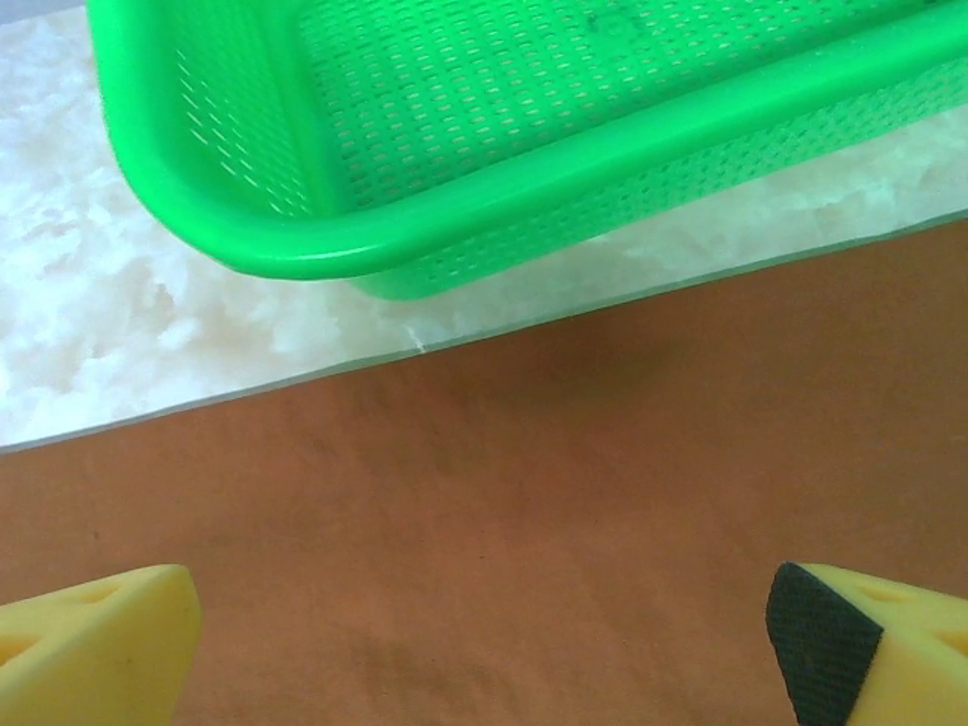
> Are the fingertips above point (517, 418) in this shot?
no
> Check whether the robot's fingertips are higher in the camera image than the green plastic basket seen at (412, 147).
no
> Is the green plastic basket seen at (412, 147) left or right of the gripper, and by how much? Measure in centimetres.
left 3.2
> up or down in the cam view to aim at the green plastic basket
up
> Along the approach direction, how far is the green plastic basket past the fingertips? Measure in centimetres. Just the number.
21.4
